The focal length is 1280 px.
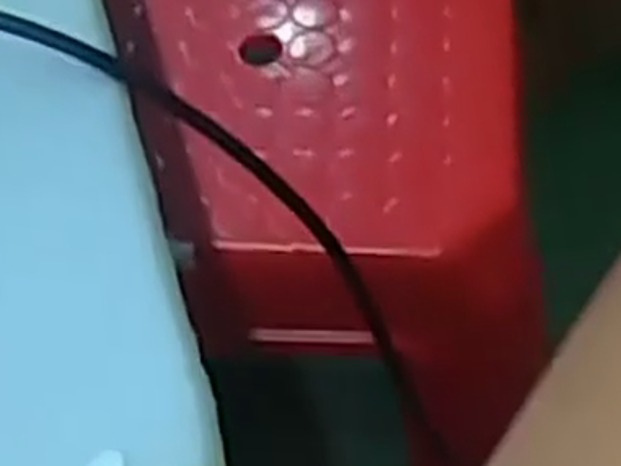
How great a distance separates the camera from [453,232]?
2.433ft

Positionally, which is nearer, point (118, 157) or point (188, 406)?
point (188, 406)

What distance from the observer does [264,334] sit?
71.8 centimetres

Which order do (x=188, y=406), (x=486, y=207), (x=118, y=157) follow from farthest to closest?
(x=486, y=207) > (x=118, y=157) > (x=188, y=406)

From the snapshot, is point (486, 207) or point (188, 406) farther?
point (486, 207)

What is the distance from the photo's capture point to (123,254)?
0.425 meters

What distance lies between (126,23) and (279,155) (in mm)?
162

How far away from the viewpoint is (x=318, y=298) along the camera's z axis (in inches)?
27.83

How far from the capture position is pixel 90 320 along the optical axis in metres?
0.416

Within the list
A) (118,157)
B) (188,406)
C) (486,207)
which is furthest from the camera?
(486,207)

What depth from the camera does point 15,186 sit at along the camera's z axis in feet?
1.436

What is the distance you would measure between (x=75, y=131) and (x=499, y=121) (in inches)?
15.15

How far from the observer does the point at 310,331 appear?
718mm

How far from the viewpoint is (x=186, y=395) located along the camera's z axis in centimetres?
38.6

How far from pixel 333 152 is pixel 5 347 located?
1.123 feet

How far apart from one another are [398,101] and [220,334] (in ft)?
0.584

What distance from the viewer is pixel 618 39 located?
1274mm

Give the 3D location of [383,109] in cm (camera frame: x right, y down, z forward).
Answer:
(4.3, -7.2, 75.6)

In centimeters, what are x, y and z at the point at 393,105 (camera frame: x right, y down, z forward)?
(4.9, -7.5, 76.3)

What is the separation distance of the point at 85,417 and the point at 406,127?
0.399 metres

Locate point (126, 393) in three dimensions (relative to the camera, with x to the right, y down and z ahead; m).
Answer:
(-0.057, 0.050, 0.392)

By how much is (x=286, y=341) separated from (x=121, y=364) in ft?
1.056
